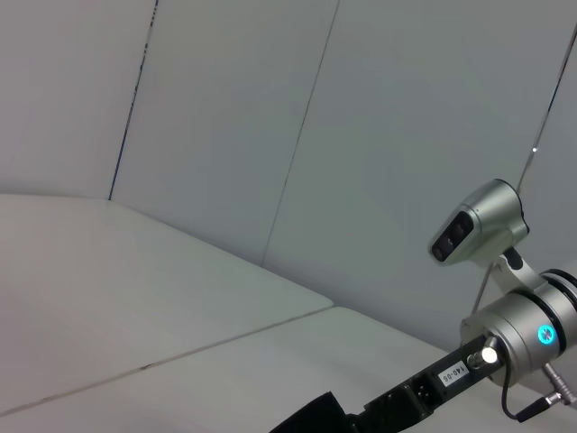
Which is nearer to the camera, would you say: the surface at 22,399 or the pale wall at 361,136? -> The surface at 22,399 is closest.
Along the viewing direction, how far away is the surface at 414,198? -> Looks like 35.3 inches.
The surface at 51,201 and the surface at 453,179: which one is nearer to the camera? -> That would be the surface at 453,179.
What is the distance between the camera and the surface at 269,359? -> It's about 24.9 inches away.
